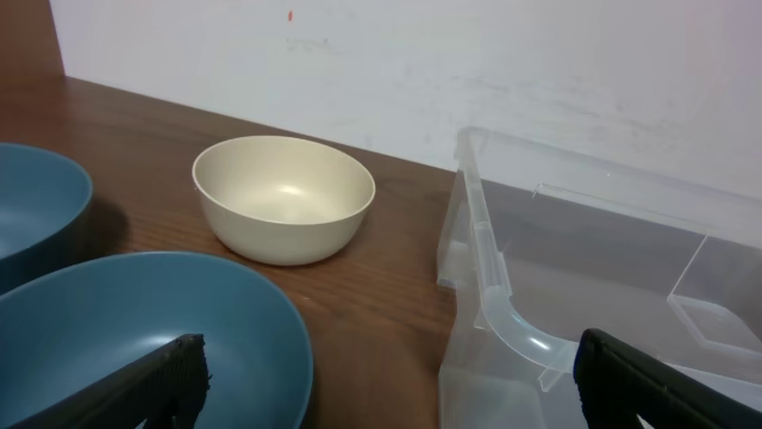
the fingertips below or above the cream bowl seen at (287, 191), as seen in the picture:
below
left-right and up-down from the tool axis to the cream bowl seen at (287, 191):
left: 0.109m; down: 0.096m
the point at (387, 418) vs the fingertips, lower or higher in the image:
lower
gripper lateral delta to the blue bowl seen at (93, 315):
left: 0.182m
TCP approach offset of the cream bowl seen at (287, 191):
0.335m
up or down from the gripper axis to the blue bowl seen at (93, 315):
down
